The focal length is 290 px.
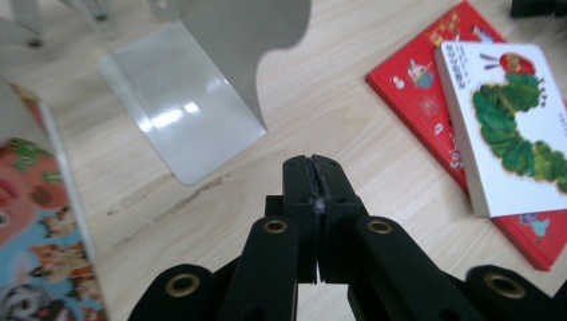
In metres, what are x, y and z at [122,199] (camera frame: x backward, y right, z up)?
(-0.223, -0.124, -0.031)

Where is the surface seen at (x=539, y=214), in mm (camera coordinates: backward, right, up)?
(-275, 247, -52)

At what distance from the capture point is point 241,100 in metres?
0.26

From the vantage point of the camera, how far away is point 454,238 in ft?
0.87

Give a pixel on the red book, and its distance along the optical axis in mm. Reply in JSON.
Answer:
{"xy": [415, 80], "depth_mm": 291}

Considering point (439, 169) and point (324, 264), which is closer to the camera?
point (324, 264)

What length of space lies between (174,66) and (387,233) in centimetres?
24.6

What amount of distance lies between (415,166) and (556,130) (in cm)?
15.2

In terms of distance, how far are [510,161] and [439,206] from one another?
0.08m

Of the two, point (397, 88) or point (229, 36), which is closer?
point (229, 36)

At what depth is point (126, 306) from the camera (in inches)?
8.07

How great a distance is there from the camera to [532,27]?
363mm

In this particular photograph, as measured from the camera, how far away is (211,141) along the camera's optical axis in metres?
0.25

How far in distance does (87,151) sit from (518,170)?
0.38m

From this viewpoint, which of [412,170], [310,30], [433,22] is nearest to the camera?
[412,170]

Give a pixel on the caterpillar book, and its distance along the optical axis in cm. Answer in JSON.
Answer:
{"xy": [515, 126], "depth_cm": 28.0}

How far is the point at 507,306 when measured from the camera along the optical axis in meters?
0.05

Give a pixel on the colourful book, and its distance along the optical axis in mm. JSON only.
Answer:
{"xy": [32, 221], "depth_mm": 178}

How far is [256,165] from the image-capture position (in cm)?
25.0

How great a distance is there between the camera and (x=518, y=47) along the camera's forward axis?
0.31 metres
